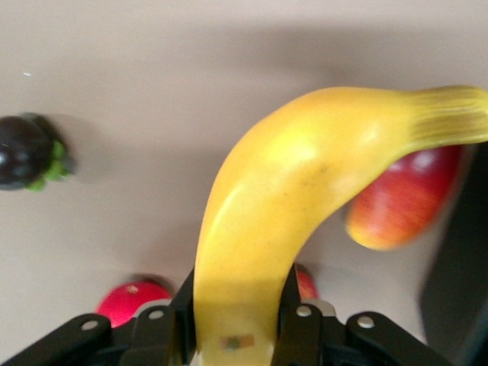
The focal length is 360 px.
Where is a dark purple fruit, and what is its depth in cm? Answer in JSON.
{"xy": [13, 152], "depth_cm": 27.9}
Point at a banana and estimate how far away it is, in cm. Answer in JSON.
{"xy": [290, 201], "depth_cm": 10.5}
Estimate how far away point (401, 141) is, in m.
0.105
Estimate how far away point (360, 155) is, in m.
0.103
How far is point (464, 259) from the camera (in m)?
0.264
